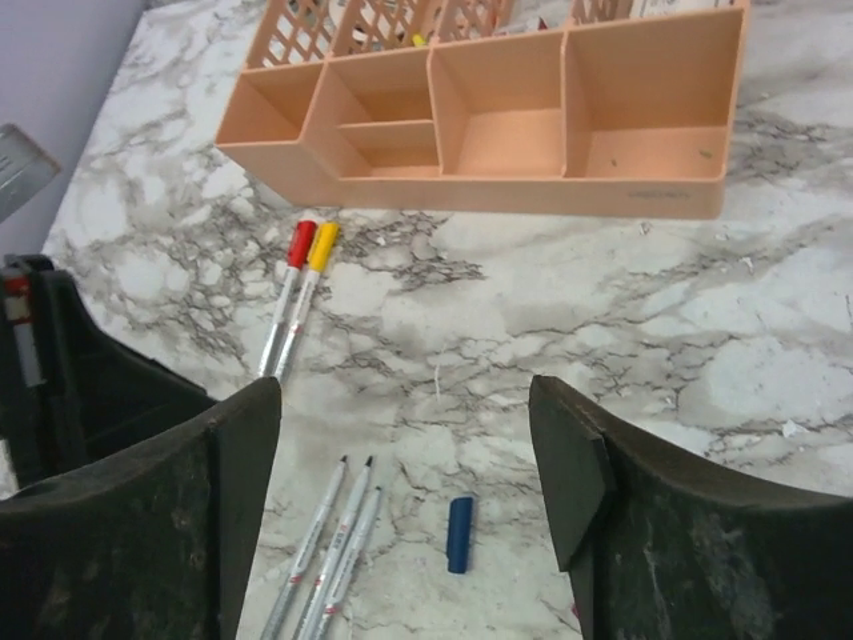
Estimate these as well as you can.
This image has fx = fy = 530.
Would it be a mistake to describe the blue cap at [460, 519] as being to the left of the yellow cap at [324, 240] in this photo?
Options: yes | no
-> yes
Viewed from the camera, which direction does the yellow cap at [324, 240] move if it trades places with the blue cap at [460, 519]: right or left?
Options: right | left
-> right
